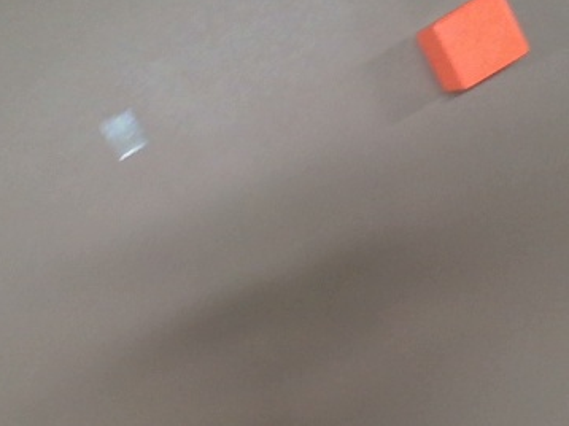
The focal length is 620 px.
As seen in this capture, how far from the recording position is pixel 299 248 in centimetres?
48.5

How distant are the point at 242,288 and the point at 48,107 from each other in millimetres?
201

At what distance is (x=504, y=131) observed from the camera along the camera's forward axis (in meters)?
0.481

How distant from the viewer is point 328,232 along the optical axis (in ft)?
1.590

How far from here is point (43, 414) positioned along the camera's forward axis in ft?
1.619

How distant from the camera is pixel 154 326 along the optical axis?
0.488 meters

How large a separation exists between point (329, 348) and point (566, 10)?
0.313m

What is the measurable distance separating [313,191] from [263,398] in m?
0.175

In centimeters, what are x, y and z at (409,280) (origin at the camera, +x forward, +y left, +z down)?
(49.3, -9.9, 5.4)

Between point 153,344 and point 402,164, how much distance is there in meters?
0.243

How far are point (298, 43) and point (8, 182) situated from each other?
24.3cm

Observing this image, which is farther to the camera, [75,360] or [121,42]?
[75,360]

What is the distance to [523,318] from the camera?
1.645 feet

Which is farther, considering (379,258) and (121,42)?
(379,258)

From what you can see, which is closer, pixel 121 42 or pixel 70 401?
pixel 121 42

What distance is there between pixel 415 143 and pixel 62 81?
0.269 m

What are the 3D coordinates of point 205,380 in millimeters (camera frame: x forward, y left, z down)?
(496, 65, 138)

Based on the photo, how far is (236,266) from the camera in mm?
485

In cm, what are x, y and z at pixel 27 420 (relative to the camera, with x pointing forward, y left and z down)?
(49.4, 21.4, 17.2)

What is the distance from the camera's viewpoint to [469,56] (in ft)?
1.404

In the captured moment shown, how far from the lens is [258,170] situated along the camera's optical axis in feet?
1.560
